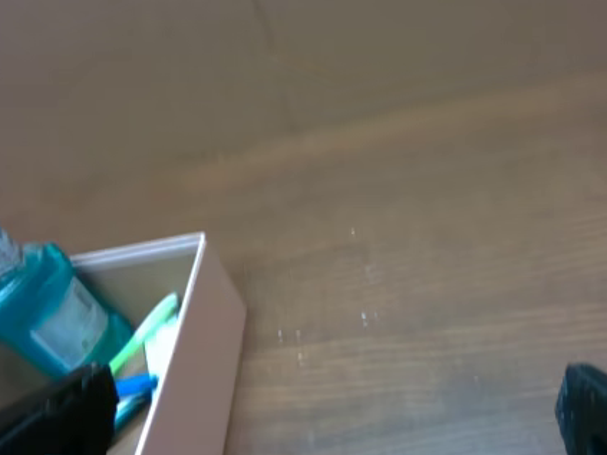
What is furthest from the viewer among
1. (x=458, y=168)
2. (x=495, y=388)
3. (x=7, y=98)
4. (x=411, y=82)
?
(x=7, y=98)

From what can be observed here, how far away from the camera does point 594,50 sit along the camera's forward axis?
579mm

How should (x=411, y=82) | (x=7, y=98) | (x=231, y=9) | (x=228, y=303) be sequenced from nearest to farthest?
(x=228, y=303)
(x=231, y=9)
(x=411, y=82)
(x=7, y=98)

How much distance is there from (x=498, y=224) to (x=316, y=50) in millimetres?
327

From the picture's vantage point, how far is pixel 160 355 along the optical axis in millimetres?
403

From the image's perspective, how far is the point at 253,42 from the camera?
599 millimetres

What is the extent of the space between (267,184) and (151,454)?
0.389m

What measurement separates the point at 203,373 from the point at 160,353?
0.270 ft

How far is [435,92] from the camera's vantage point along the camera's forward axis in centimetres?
63.0

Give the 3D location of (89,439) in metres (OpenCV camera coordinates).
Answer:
(-0.040, 0.040, 0.090)

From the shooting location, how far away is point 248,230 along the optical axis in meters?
0.545

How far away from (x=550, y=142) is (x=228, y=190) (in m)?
0.396

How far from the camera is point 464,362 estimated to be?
34.7 centimetres

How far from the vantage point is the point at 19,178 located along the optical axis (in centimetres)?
76.6

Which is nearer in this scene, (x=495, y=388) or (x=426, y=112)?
(x=495, y=388)

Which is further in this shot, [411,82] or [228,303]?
[411,82]

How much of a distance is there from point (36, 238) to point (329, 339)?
18.94 inches

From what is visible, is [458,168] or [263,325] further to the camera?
[458,168]

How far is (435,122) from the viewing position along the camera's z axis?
1.972ft

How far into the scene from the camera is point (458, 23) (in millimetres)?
568

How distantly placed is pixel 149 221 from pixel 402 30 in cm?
40.7

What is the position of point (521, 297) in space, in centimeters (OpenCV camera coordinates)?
(17.9, 5.8, 37.3)

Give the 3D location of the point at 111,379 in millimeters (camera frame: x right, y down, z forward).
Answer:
(-40, 31, 99)
